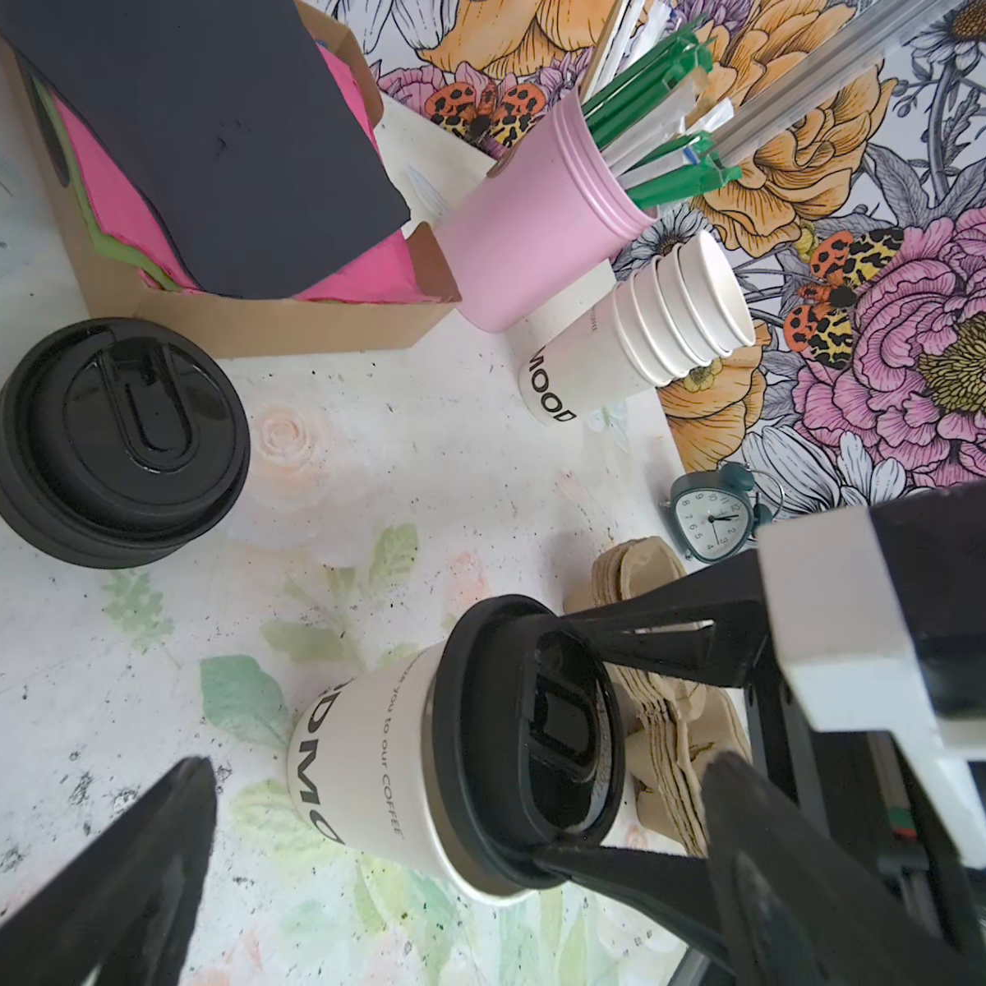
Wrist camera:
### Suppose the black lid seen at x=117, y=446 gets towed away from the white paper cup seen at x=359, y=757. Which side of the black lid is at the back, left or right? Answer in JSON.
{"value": "right"}

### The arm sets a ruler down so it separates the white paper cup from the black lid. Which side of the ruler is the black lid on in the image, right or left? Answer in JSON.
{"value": "left"}

